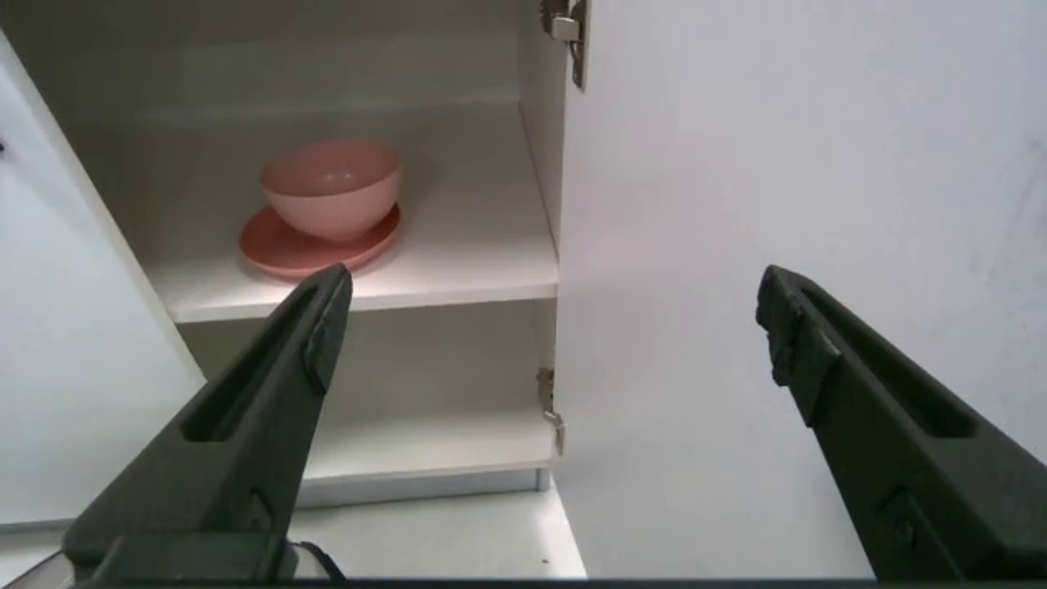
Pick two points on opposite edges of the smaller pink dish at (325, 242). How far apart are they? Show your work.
True span ≈ 15.4 cm
Opposite edges: (239, 244), (391, 242)
Span in pixels = √((391 - 239)² + (244 - 242)²) = 152 px
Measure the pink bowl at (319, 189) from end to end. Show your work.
True span ≈ 13.2 cm
Opposite edges: (265, 189), (398, 189)
Span in pixels = 398 - 265 = 133 px
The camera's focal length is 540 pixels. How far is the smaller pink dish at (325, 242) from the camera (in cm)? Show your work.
Distance from the camera = focal length × true span / span in pixels = 540 × 15.4 / 152 = 54.7 cm
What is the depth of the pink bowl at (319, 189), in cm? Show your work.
Distance from the camera = focal length × true span / span in pixels = 540 × 13.2 / 133 = 53.6 cm
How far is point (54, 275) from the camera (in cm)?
43.0
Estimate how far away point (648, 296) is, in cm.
31.2
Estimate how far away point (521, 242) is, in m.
0.54
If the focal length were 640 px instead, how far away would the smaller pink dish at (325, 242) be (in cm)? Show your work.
Distance from the camera = focal length × true span / span in pixels = 640 × 15.4 / 152 = 64.8 cm
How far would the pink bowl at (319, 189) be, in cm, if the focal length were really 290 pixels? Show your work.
Distance from the camera = focal length × true span / span in pixels = 290 × 13.2 / 133 = 28.8 cm
